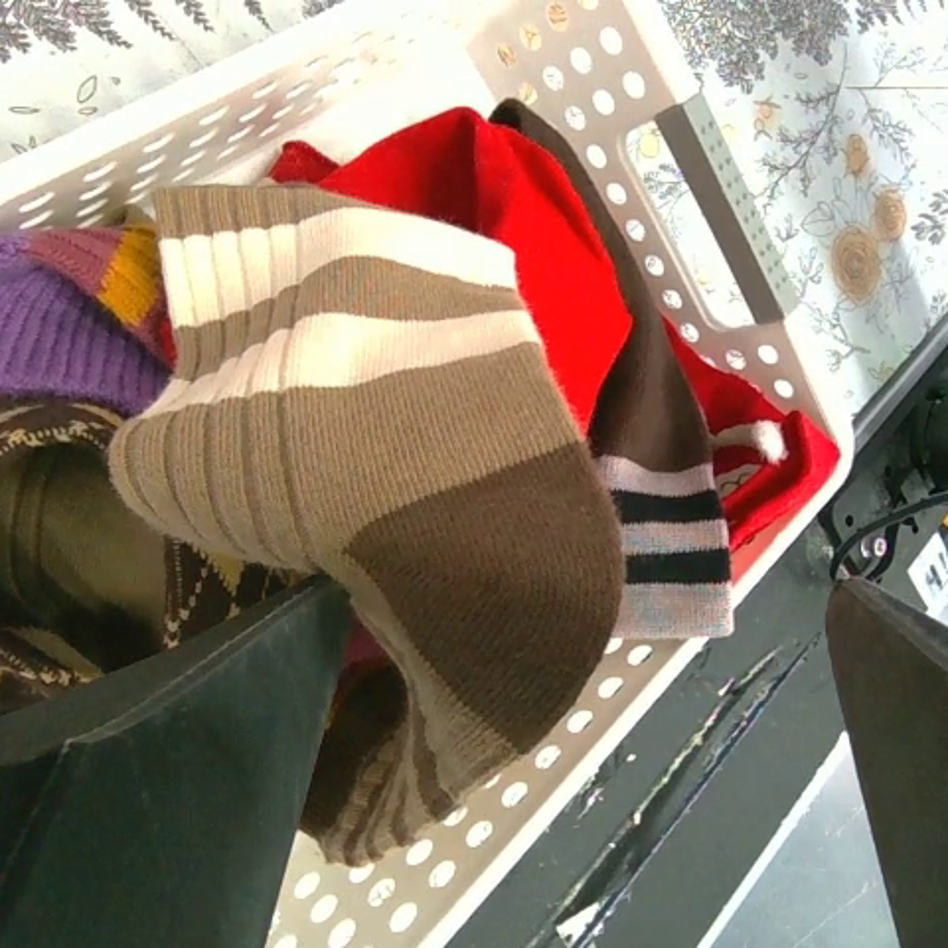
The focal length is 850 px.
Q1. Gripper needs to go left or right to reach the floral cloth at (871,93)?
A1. Right

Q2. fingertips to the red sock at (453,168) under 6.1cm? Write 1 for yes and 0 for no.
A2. 0

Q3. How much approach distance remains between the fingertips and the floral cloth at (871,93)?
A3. 36.5cm

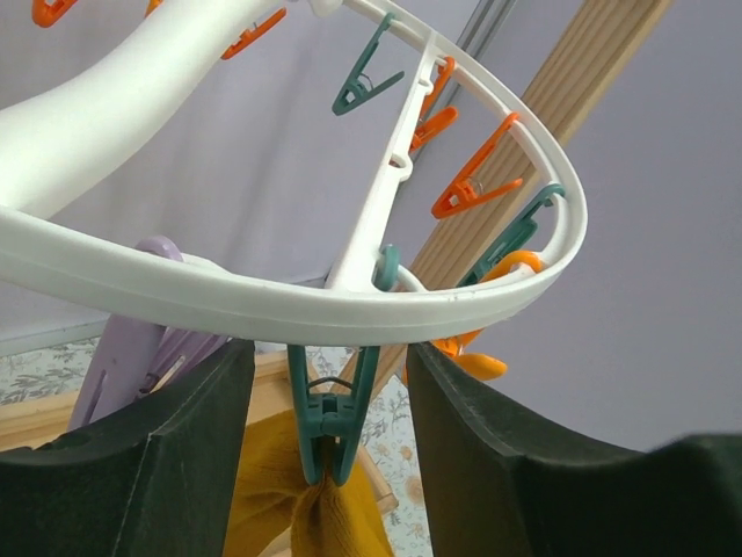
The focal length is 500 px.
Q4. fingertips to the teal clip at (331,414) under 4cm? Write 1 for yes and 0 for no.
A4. 1

